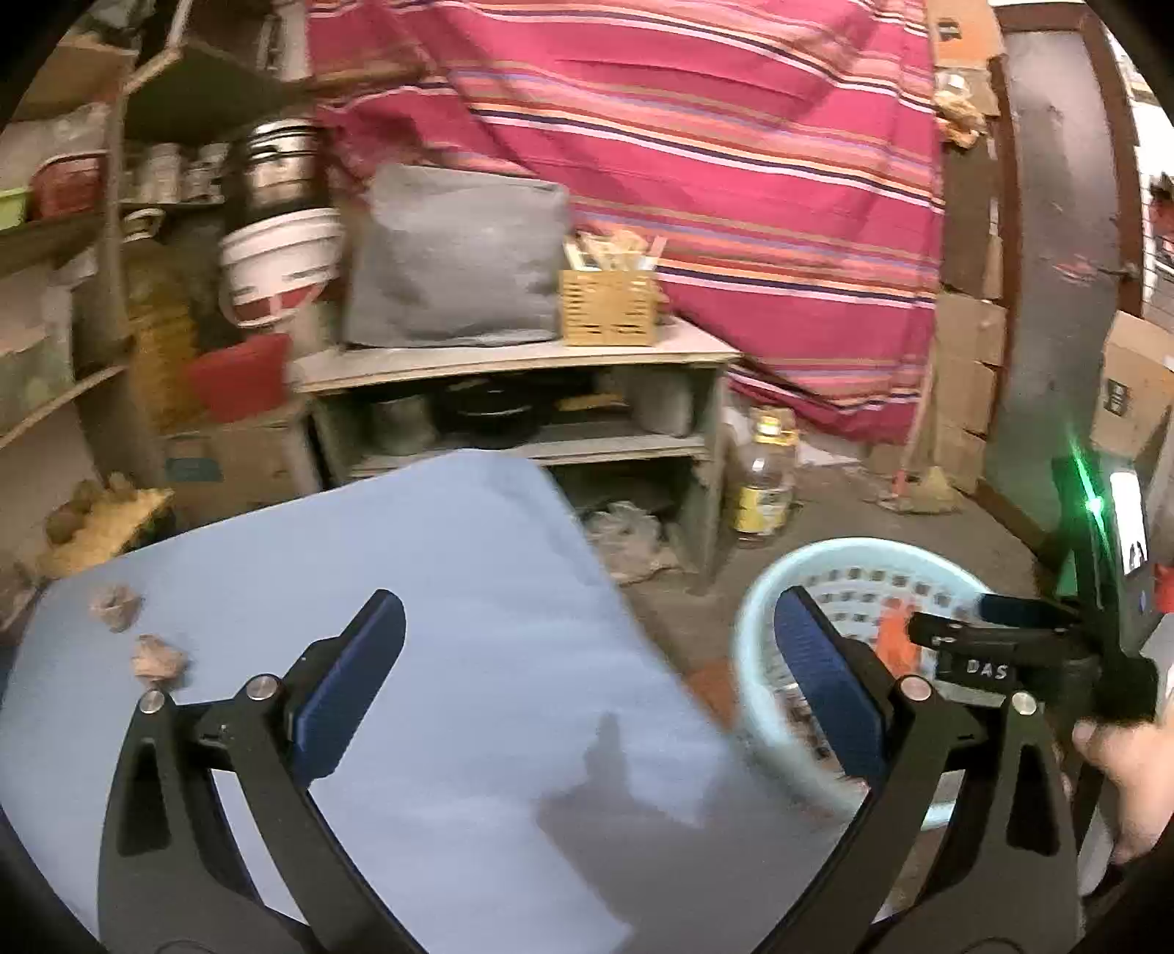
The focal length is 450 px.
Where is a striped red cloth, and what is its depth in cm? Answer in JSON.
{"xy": [768, 137], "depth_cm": 88.9}
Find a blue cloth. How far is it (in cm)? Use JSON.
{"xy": [532, 787], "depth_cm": 19.4}
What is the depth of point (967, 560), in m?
0.979
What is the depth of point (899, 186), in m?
0.930
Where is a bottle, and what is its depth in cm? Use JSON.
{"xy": [768, 461], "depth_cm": 106.5}
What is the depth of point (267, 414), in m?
0.657
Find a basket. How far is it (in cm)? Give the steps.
Pixel: (609, 310)
Edges: (561, 308), (657, 308)
Span in pixels = 657 - 561 = 96 px
Real span ≈ 16.2 cm
Depth = focal length * real span / span in pixels = 450 * 16.2 / 96 = 75.9 cm
